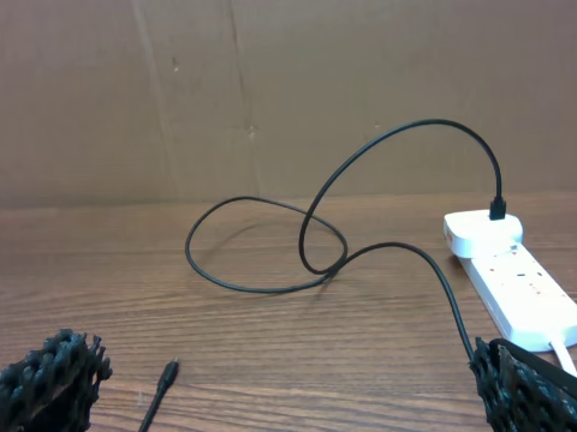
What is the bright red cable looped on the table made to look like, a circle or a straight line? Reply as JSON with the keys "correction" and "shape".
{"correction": "the cable is black, not bright red", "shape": "loop"}

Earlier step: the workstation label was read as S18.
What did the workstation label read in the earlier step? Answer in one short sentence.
The workstation label read S18.

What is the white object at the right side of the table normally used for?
Supplying power to several devices

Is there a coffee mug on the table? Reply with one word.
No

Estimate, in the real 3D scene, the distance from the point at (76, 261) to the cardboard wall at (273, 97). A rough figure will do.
14 in.

